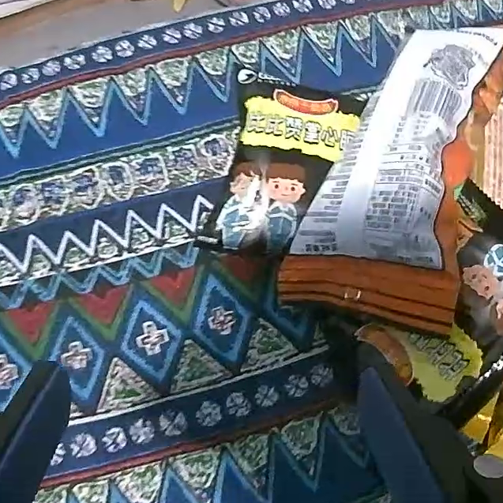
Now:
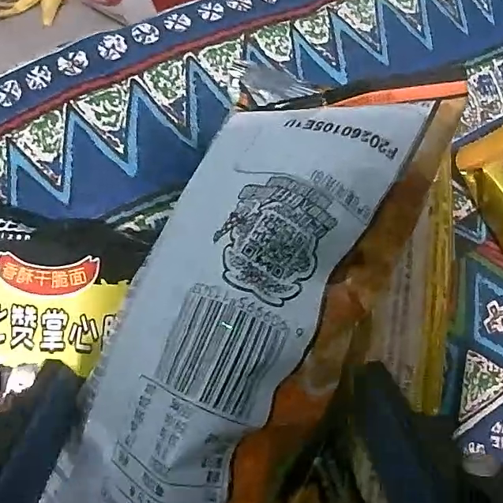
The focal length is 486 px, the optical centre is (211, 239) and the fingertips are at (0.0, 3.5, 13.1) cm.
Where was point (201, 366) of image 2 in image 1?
[430, 103]
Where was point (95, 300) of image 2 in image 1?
[337, 120]
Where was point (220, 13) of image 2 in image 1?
out of view
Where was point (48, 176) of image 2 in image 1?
[286, 67]
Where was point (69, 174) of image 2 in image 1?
[299, 68]
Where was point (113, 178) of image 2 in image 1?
[326, 75]
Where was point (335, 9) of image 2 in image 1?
[454, 3]
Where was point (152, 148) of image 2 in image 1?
[349, 63]
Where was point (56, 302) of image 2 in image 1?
[313, 118]
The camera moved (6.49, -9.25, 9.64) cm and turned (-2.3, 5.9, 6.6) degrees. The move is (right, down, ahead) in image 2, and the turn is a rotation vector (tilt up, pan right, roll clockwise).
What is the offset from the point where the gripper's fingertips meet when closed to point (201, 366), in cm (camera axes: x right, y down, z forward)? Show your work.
In image 1: (430, 103)
Lens distortion: too large to triangulate
Estimated depth ≈ 8.6 cm
Right of the camera = (x - centre x) × depth / focal length = (201 - 211) × 8.6 / 486 = -0.2 cm
Down from the camera = (y - centre y) × depth / focal length = (366 - 239) × 8.6 / 486 = 2.2 cm
From the fingertips = (right, down, depth) - fingertips = (-0.2, 2.2, 8.6) - (0.0, 3.5, 13.1) = (-0.2, -1.3, -4.5) cm
Between the fingers? no
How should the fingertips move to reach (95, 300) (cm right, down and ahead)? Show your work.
In image 1: (337, 120)
Lens distortion: small
Without the rotation = (337, 120) rotated by (2.3, -5.9, -6.6) degrees = (271, 91)
Parallax in y = 91 - 300 = -209 px
Pixels from centre = 91 - 239 = -148 px
Depth = (focal length × move down - pixels from centre × move ahead) / parallax = (486 × (-9.25) - (-148) × 9.64) / (-209) = (-4495.5 - (-1426.72)) / (-209) = -3068.78 / (-209) = 14.7 cm
Right of the camera = (x - centre x) × depth / focal length = (95 - 211) × 14.7 / 486 = -3.5 cm
Down from the camera = (y - centre y) × depth / focal length = (300 - 239) × 14.7 / 486 = 1.8 cm
From the fingertips = (right, down, depth) - fingertips = (-3.5, 1.8, 14.7) - (0.0, 3.5, 13.1) = (-3.5, -1.7, 1.6) cm
Between the fingers? no
